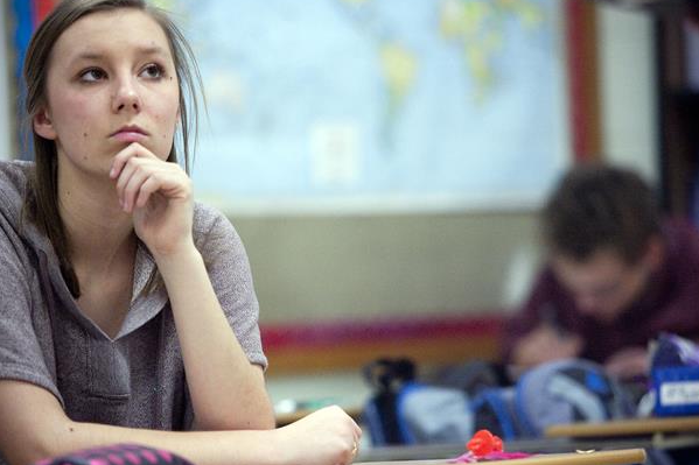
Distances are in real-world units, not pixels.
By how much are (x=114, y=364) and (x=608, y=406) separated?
2.26 metres

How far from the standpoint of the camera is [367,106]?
8.37 metres

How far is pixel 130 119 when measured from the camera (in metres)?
2.86

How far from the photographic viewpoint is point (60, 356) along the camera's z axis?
115 inches

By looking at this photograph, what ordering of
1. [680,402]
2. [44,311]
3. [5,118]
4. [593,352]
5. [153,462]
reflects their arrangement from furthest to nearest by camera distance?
[593,352]
[5,118]
[680,402]
[44,311]
[153,462]

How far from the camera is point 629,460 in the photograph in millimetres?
2549

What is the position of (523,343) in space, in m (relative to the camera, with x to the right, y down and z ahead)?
(0.52, 0.33, 6.68)

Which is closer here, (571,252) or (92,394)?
(92,394)

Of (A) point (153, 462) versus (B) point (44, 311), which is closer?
(A) point (153, 462)

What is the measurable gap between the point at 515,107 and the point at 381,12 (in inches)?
28.3

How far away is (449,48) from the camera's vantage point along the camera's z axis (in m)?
8.52

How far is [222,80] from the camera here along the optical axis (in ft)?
26.2

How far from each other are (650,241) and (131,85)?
385cm

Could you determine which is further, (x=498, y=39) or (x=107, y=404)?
(x=498, y=39)

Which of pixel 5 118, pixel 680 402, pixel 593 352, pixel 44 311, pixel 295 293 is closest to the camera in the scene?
pixel 44 311

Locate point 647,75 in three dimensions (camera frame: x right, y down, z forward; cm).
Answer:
(119, -63, 892)

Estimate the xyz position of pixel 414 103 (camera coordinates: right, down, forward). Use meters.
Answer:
(0.25, -0.49, 8.49)

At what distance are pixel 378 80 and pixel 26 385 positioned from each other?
583 centimetres

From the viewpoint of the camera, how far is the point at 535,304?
695 centimetres

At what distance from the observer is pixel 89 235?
298 centimetres

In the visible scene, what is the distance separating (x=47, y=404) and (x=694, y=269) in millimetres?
4054

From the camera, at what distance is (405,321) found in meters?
8.47

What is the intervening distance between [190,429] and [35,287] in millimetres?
358
